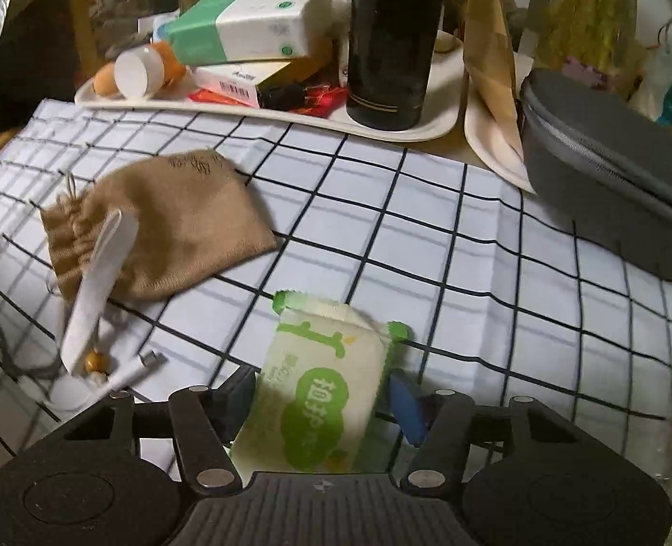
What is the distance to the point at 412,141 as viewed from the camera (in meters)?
0.246

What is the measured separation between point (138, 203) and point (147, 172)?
0.072ft

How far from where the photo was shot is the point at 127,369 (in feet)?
0.529

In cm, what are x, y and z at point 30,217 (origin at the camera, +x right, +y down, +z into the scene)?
(-26.3, -5.2, 22.6)

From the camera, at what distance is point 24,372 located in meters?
0.157

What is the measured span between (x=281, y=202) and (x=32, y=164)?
29.5 cm

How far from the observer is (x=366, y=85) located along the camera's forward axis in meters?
0.250

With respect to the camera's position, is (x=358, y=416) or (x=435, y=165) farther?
(x=435, y=165)

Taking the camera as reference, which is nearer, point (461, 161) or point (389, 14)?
point (389, 14)

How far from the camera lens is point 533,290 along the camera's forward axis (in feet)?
0.633

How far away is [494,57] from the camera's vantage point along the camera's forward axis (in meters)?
0.222

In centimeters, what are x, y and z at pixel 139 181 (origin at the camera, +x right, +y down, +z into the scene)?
(-11.6, -5.6, 18.7)

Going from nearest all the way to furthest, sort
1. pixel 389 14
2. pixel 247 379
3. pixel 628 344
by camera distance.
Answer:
pixel 247 379 → pixel 628 344 → pixel 389 14

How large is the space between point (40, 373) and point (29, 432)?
38mm

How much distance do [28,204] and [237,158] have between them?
208 mm

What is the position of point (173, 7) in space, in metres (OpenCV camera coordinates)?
(-0.352, -0.601, 0.583)

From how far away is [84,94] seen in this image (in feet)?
1.050

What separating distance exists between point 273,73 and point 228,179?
0.116m

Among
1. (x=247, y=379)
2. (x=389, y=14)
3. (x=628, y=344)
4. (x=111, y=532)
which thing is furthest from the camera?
(x=389, y=14)

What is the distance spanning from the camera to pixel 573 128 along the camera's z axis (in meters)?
0.166

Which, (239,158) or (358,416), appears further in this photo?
(239,158)

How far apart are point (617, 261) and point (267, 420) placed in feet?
0.839

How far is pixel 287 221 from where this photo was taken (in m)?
0.219
